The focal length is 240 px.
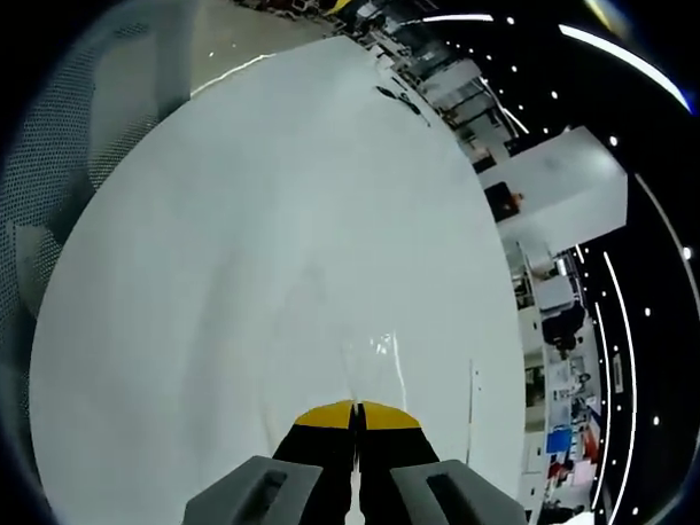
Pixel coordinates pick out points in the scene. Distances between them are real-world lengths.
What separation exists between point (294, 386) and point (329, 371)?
0.124 ft

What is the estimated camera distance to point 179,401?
11.1 cm

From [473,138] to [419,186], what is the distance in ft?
18.52

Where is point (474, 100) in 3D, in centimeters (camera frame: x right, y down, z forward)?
(288.3, -397.3, 425.1)

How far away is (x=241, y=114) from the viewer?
0.791 ft

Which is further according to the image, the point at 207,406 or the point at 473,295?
the point at 473,295

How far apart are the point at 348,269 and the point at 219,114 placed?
0.810 ft

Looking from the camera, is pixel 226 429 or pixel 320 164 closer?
pixel 226 429

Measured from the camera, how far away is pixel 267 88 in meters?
0.29

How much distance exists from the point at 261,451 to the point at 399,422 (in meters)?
0.13

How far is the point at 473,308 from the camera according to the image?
1.527 feet

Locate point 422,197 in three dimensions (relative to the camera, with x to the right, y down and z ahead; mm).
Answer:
(153, -140, 486)

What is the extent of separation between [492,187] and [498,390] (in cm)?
255.1

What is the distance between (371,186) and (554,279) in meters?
2.40

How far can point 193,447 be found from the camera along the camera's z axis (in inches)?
3.96

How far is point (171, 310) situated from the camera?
133mm

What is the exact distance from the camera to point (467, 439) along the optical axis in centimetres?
29.9

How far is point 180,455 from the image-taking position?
0.300ft

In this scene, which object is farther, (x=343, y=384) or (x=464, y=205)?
(x=464, y=205)

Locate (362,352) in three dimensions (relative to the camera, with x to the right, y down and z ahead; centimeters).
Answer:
(1.2, 9.0, 23.1)

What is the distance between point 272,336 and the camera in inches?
7.03

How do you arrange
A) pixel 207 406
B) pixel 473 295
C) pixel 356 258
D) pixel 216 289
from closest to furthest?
pixel 207 406, pixel 216 289, pixel 356 258, pixel 473 295

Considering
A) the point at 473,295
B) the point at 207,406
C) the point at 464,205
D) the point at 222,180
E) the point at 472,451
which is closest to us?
the point at 207,406
